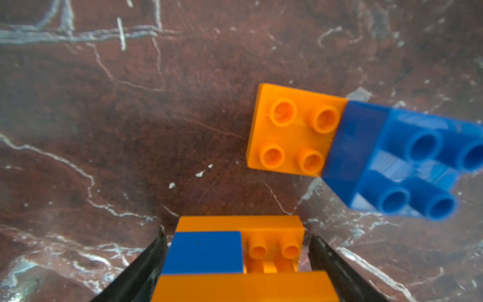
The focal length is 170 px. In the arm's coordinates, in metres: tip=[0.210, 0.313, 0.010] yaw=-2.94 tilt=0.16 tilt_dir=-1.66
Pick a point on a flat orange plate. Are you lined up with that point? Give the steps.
Flat orange plate: at (292, 131)
Going straight down, the gripper lands at: (238, 245)
Gap right in the image ≈ 0.019 m
Gap up in the image ≈ 0.063 m
Image right, in the arm's axes = (cos(yaw), sin(yaw)) = (cos(-2.94), sin(-2.94)) = (-0.980, -0.200)
Image up, in the arm's axes = (-sin(yaw), cos(yaw)) = (0.200, -0.980)
Move = gap right × image right + gap up × image up = 0.019 × (-0.980, -0.200) + 0.063 × (0.200, -0.980) = (-0.006, -0.066) m
Target = tip + move = (0.210, 0.313) + (-0.006, -0.066) = (0.204, 0.247) m
Length of the move = √((-0.006)² + (-0.066)²) = 0.066 m
Lined up (within 0.02 m)? 0.066 ≥ 0.02, so no
